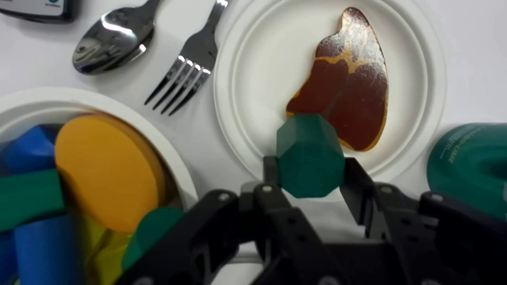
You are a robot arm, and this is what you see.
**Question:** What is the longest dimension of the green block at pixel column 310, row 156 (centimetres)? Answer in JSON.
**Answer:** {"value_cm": 5.1}

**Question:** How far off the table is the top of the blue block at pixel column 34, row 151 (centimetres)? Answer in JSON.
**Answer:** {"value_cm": 4.5}

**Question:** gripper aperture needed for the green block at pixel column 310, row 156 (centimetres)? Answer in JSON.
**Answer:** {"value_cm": 3.5}

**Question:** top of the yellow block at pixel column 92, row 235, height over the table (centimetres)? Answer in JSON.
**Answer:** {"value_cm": 4.1}

